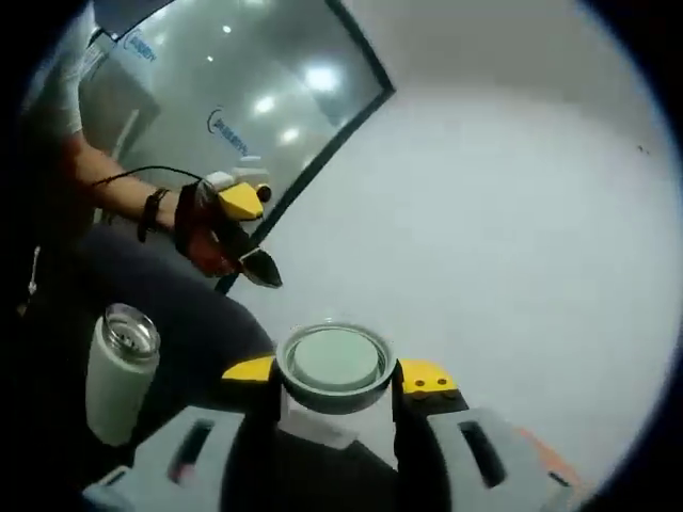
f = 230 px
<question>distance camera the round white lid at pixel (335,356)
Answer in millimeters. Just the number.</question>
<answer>106</answer>
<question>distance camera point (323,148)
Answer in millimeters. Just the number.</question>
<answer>1110</answer>
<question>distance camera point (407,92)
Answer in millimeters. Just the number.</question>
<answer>1125</answer>
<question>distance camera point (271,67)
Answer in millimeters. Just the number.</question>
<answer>735</answer>
